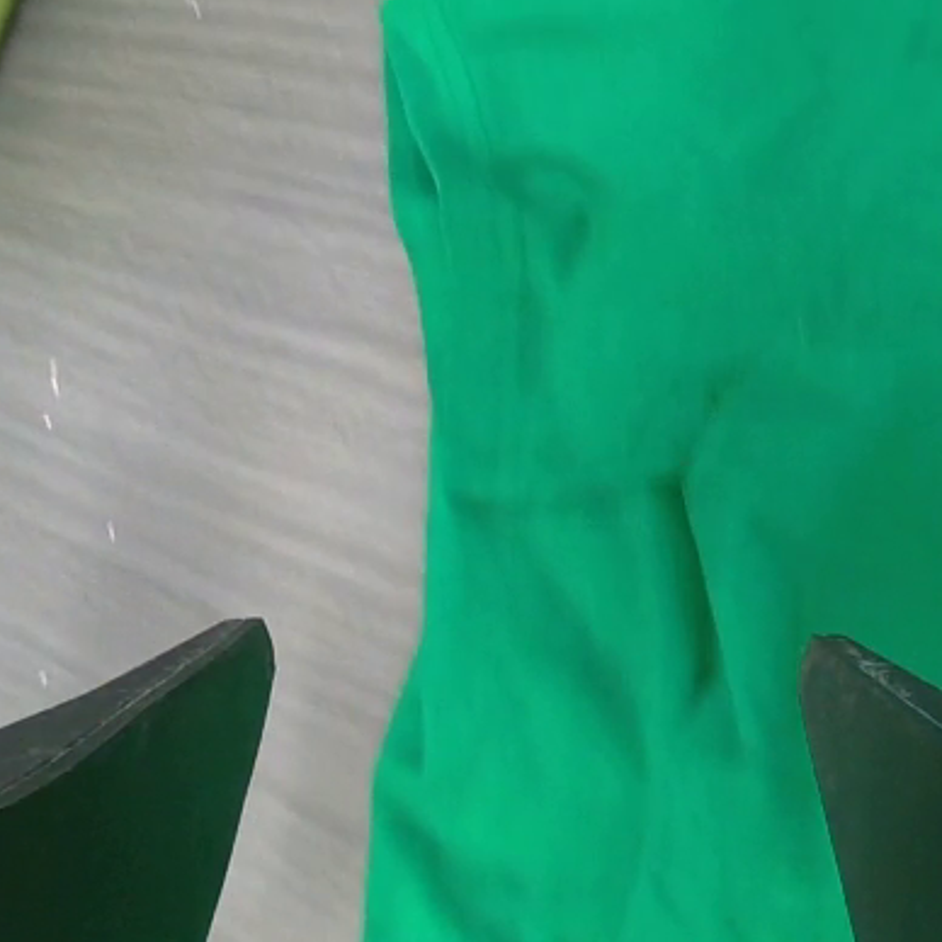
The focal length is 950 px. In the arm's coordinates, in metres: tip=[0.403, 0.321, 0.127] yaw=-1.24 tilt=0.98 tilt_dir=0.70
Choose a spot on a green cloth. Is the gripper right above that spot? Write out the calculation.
Green cloth: pixel (821, 265)
Where the gripper would land: (720, 621)
Offset right in the picture ≈ 0.025 m
Offset up in the picture ≈ 0.082 m
Picture right, in the arm's axes = (cos(yaw), sin(yaw)) = (cos(-1.24), sin(-1.24)) = (0.325, -0.946)
Picture up, in the arm's axes = (-sin(yaw), cos(yaw)) = (0.946, 0.325)
Move = offset right × picture right + offset up × picture up = 0.025 × (0.325, -0.946) + 0.082 × (0.946, 0.325) = (0.086, 0.003) m
Target = tip + move = (0.403, 0.321) + (0.086, 0.003) = (0.489, 0.324) m
Distance to move = √(0.086² + 0.003²) = 0.086 m
Lined up (within 0.02 m)? 0.086 ≥ 0.02, so no
